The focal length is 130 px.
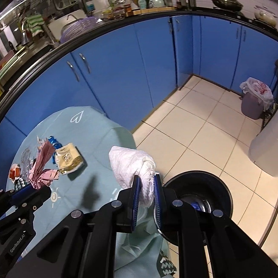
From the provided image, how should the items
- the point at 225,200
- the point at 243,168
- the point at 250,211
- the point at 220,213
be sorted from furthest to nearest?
the point at 243,168
the point at 250,211
the point at 225,200
the point at 220,213

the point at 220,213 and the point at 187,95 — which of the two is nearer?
the point at 220,213

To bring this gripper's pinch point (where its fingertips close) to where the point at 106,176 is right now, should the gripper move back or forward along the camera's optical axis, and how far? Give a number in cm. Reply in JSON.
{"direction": "forward", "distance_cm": 10.3}

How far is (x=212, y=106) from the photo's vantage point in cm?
98.5

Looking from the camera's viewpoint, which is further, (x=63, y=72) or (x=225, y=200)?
(x=63, y=72)

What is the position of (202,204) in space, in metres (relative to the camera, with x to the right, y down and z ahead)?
(0.250, 0.257, 0.431)

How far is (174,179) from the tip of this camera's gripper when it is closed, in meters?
0.239

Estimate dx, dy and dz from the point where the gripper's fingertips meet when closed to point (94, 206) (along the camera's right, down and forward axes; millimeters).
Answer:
(-90, 76, 76)

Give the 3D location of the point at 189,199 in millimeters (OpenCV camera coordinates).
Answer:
(204, 242, 465)

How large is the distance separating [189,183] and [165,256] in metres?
0.256

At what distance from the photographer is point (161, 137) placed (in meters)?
0.935

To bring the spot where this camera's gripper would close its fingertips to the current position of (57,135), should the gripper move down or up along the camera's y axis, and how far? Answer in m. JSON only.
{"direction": "up", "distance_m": 0.056}

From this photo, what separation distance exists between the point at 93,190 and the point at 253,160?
97.7cm

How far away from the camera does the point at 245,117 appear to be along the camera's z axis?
0.852 meters

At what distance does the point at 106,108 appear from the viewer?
704mm

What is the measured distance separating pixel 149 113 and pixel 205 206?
0.794 metres

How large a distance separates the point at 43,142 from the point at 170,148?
747 mm

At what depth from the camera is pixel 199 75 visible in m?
1.194

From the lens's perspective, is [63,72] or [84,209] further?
[63,72]

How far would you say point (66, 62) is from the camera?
40.3 centimetres

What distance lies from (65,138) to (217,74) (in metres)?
1.352

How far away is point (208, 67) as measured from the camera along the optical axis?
1.035 m

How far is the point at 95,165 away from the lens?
249 mm

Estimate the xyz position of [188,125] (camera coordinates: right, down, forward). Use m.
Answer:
(0.369, -0.102, 0.938)

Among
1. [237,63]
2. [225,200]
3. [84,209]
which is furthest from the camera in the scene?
[237,63]

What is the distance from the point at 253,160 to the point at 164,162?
656 mm

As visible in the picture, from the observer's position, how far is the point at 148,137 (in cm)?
96.0
